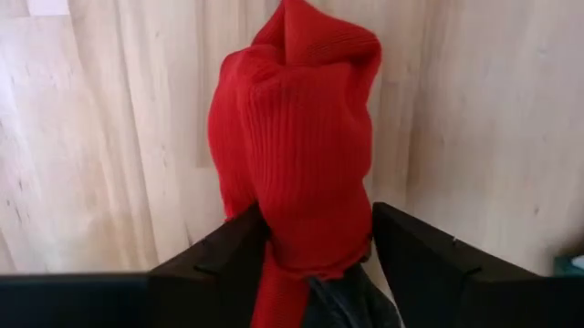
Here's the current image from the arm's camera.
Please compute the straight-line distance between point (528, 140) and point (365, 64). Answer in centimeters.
7.2 centimetres.
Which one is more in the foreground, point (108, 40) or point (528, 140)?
Point (528, 140).
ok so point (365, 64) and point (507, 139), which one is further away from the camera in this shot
Point (507, 139).
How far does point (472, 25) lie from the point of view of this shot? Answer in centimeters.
10.2 centimetres.
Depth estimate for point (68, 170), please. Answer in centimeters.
15.9 centimetres.
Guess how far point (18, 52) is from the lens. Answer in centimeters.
14.3 centimetres.
